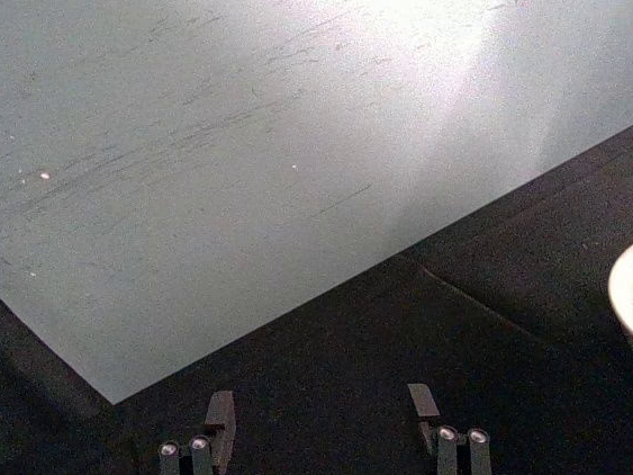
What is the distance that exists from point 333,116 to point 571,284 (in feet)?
1.473

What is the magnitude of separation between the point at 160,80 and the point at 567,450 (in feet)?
1.926

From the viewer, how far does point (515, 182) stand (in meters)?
0.871

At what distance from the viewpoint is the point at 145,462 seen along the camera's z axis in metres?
0.328

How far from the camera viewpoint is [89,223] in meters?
0.612

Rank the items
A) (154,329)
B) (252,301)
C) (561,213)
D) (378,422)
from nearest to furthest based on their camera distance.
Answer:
(378,422) → (561,213) → (154,329) → (252,301)

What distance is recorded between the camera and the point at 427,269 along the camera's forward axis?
40.5 centimetres

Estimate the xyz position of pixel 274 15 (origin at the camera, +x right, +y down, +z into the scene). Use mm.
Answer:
(-59, -312, 611)

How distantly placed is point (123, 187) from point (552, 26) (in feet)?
2.526

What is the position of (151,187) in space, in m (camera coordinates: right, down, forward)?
(-0.237, -0.072, 0.625)

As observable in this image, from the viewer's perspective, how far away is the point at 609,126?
914 mm

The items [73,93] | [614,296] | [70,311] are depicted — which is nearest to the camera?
[614,296]

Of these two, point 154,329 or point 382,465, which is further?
point 154,329

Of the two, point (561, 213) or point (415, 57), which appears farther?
point (415, 57)

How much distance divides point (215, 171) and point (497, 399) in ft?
1.624

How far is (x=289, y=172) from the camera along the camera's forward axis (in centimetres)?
69.2

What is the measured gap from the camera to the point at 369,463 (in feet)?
0.892

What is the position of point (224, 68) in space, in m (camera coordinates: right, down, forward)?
(-0.129, -0.237, 0.609)

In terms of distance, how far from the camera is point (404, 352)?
0.335 m

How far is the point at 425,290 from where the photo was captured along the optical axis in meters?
0.383

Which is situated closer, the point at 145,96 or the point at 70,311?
the point at 145,96

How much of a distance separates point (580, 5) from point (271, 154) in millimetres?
619

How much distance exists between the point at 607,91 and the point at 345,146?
573 millimetres
